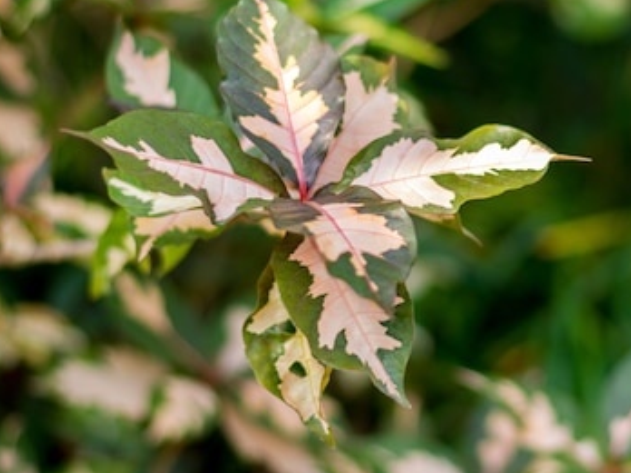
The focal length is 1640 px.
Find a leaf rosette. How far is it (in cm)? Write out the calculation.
Location: (301, 185)
Edge pixels: (120, 33), (410, 301)
Span in pixels = sqrt((410 - 120)**2 + (301 - 33)**2) = 395 px
Physical span ~ 13.0 cm
Distance = focal length * physical span / span in pixels = 1640 * 13.0 / 395 = 54.0 cm
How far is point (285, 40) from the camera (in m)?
0.545
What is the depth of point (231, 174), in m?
0.539
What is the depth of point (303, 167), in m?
0.547
